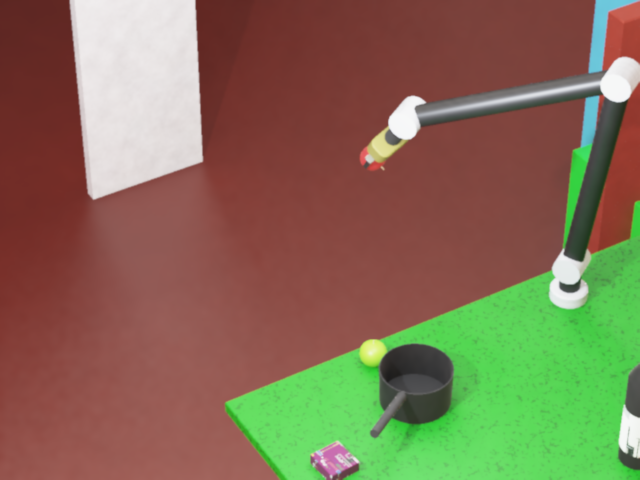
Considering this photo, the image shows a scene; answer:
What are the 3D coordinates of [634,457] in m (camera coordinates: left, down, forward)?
(-0.685, 0.474, 4.289)

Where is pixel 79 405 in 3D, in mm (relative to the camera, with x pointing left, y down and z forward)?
(686, 472, 5614)

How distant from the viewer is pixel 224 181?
643.1 centimetres

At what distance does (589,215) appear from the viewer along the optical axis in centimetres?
455.5

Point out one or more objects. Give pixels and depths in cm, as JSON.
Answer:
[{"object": "box", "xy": [334, 462], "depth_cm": 429.1}]

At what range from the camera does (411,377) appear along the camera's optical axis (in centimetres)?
453.6

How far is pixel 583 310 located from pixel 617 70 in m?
0.693

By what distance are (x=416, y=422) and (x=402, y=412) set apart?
0.136 ft

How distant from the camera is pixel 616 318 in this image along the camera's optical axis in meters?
4.701

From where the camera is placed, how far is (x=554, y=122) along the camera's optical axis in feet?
21.934

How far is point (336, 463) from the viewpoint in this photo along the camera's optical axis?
4289 millimetres

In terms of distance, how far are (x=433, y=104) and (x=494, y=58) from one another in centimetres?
255.8

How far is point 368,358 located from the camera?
14.879 ft

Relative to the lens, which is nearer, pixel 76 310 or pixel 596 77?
pixel 596 77

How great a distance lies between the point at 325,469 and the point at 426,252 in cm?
195.4

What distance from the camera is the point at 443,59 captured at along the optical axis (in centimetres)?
698.3

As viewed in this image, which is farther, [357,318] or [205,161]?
[205,161]

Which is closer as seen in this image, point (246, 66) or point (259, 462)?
point (259, 462)
